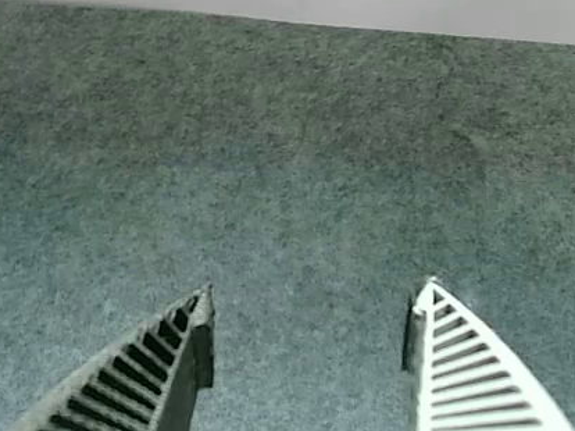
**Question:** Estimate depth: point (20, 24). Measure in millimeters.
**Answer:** 434

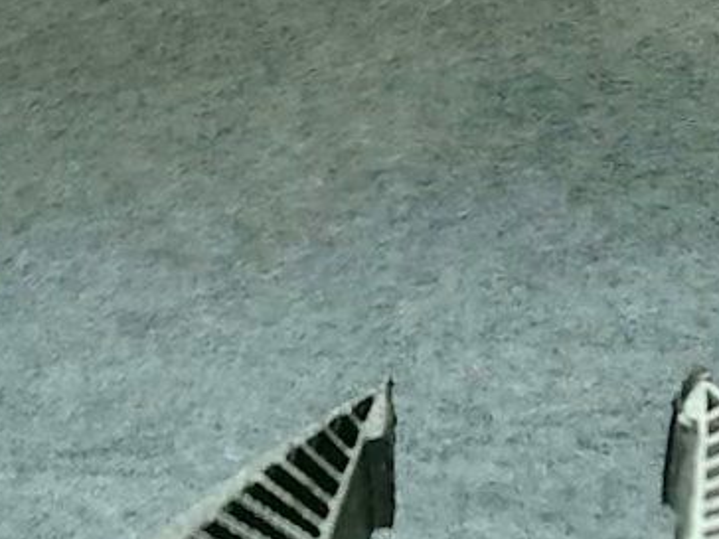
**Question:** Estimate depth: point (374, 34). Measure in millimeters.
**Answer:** 360

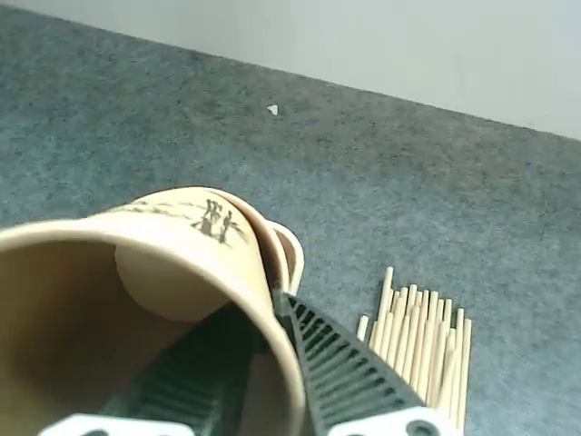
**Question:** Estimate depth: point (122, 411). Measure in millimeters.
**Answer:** 77

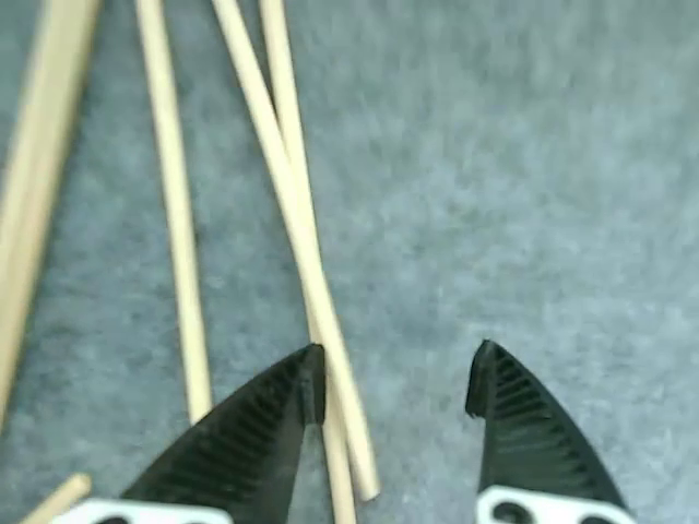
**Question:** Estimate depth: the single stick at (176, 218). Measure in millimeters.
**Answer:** 130

